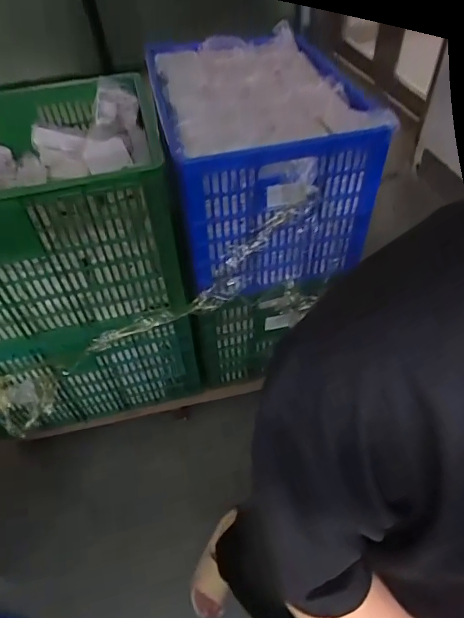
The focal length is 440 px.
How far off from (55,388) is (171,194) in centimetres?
63.7

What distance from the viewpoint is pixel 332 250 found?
1.060 metres

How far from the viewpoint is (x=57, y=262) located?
2.990ft

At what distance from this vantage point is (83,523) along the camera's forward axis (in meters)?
1.391

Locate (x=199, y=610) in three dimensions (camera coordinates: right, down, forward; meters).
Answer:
(-0.079, 0.725, 1.058)

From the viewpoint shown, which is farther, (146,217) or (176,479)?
(176,479)

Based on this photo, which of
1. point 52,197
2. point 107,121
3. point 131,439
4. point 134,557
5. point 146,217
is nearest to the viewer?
point 52,197

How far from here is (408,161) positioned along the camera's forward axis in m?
1.869

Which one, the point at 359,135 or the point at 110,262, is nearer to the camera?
the point at 359,135

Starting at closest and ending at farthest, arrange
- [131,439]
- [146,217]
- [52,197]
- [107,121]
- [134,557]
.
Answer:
[52,197], [146,217], [107,121], [134,557], [131,439]

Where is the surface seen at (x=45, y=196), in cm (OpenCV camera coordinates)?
(-32.9, -19.9, 77.7)

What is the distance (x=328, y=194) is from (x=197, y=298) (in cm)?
38.6

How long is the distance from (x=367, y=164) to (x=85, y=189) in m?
0.555

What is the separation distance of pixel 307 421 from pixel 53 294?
2.837 feet

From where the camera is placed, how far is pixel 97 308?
3.401 feet

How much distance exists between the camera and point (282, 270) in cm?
107.2

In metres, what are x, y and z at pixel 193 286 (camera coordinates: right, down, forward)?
(-0.090, -0.054, 1.043)

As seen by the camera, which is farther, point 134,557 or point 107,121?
point 134,557

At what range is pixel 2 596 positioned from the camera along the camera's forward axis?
1.187 m

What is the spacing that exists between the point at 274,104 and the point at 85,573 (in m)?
1.390

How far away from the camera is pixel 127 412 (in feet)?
4.364

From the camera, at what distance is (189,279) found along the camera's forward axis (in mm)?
1028

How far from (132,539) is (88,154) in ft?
3.824
